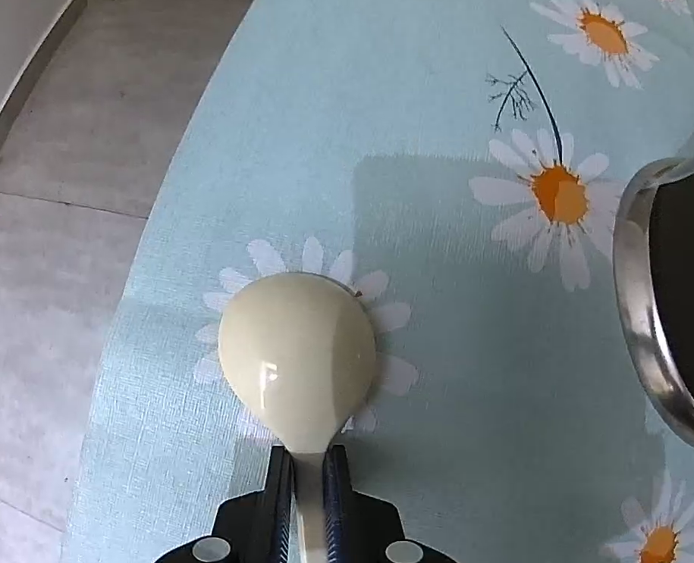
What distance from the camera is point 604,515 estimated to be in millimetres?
123

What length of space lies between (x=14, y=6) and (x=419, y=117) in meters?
1.489

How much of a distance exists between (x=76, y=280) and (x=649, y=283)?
1164mm

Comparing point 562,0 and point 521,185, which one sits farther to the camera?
point 562,0

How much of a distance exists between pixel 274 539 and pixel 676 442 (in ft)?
0.472

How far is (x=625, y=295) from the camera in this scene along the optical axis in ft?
0.459

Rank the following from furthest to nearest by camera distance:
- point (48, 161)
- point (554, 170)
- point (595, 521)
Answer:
point (48, 161) > point (554, 170) > point (595, 521)

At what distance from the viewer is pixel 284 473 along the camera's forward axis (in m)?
0.104

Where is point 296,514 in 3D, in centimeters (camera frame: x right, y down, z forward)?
(-1.3, 6.2, 11.4)

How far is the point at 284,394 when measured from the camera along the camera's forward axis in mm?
116

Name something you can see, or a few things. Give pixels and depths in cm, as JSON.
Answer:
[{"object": "daisy-print tablecloth", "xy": [422, 104], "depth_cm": 15.4}]

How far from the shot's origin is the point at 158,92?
1.156 meters

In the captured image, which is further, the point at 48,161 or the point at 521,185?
the point at 48,161

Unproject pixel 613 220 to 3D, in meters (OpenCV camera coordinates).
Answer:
(0.096, -0.025, 0.150)

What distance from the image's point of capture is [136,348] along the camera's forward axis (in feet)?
0.414

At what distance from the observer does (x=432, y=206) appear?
14.4 cm

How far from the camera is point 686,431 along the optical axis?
0.130 metres

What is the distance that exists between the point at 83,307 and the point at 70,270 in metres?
0.108
